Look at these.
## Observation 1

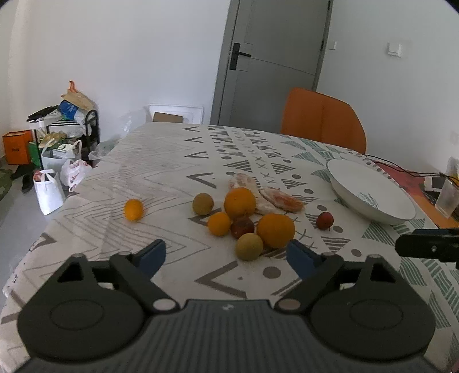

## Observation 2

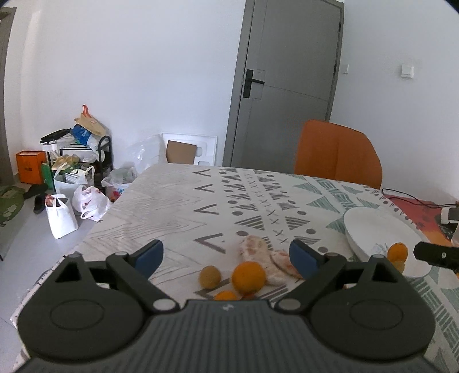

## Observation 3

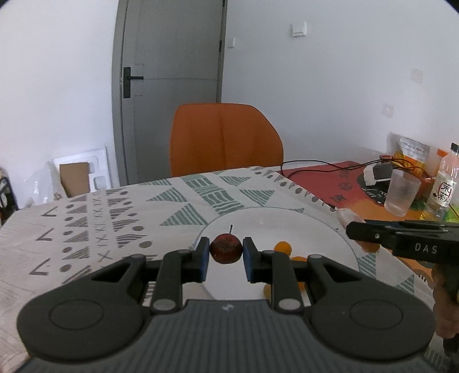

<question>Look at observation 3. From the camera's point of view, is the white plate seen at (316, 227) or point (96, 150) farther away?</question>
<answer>point (96, 150)</answer>
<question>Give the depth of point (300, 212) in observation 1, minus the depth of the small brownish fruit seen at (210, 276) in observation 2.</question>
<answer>0.070 meters</answer>
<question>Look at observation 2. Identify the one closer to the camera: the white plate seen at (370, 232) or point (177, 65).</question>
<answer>the white plate seen at (370, 232)</answer>
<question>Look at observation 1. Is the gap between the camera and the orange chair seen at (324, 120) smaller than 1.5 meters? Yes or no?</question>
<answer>yes</answer>
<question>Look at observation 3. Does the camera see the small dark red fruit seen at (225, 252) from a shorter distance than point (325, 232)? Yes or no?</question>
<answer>yes</answer>
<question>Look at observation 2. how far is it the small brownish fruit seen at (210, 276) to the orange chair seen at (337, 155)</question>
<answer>0.852 meters</answer>
